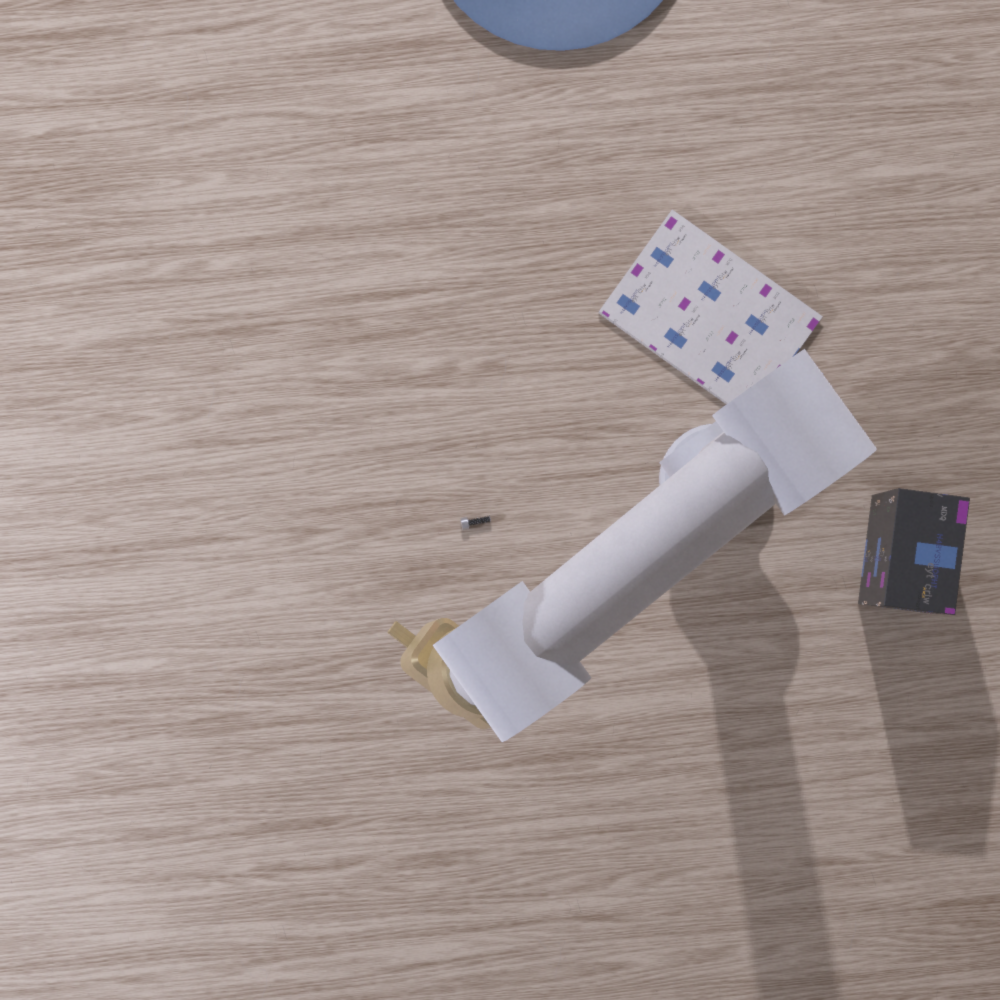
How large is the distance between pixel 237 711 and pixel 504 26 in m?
0.704

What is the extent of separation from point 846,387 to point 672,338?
0.569 feet

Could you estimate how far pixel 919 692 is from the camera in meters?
2.449

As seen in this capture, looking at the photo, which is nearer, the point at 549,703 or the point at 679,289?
the point at 549,703

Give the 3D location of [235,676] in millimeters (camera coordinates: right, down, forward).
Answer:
(-253, 169, 2458)

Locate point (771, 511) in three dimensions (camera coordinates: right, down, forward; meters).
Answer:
(0.260, 0.011, 2.457)

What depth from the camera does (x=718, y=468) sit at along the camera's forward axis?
1782 millimetres

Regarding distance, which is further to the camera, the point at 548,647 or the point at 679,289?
the point at 679,289

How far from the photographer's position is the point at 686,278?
8.055 feet

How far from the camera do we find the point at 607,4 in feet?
8.083

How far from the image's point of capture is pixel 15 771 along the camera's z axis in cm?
245.8

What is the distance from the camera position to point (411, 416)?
2.464 m

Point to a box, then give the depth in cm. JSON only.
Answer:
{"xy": [914, 551], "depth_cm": 227.1}

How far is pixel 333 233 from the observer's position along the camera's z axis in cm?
247.1

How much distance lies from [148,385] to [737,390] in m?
0.565

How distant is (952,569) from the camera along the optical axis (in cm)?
227.0

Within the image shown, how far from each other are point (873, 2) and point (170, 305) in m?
0.737

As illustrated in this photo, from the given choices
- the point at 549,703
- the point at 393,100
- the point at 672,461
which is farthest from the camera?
the point at 393,100
